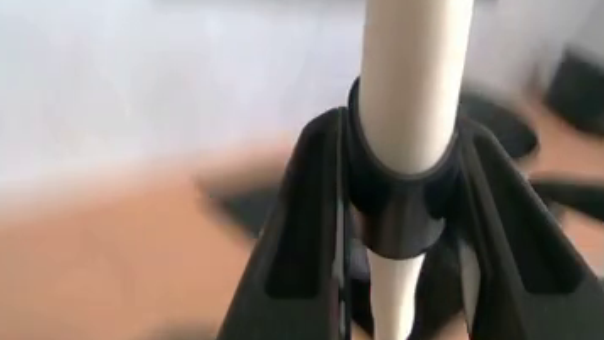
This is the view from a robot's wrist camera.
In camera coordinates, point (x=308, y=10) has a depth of 95.6 centimetres.
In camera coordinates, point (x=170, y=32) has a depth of 76.6 centimetres.
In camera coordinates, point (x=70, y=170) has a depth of 77.0 centimetres.
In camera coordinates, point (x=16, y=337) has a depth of 57.0 centimetres.
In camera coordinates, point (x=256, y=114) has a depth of 101.4 centimetres.
